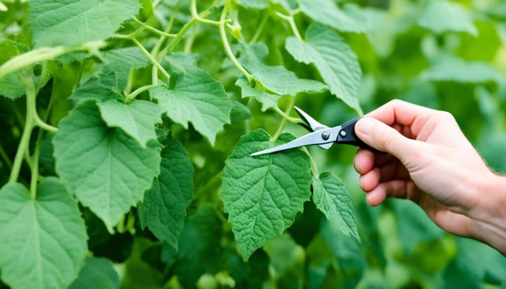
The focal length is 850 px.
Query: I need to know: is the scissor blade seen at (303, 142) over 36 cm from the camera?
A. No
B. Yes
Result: B
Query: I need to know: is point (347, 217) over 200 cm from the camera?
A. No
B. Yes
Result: A
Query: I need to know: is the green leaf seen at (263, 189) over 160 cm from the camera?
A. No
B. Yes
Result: A
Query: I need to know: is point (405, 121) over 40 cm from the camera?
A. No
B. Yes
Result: B
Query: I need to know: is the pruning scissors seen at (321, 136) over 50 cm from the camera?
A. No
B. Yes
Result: B
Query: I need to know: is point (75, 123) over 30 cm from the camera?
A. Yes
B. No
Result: A
